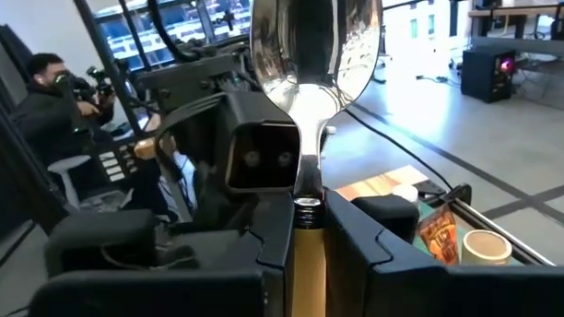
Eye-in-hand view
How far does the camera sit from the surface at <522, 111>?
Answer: 2.73 meters.
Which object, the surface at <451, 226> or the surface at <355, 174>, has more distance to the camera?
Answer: The surface at <355, 174>.
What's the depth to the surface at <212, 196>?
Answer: 0.18 meters.
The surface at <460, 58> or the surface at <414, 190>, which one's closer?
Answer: The surface at <414, 190>.
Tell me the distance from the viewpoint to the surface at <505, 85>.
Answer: 2.98 meters.
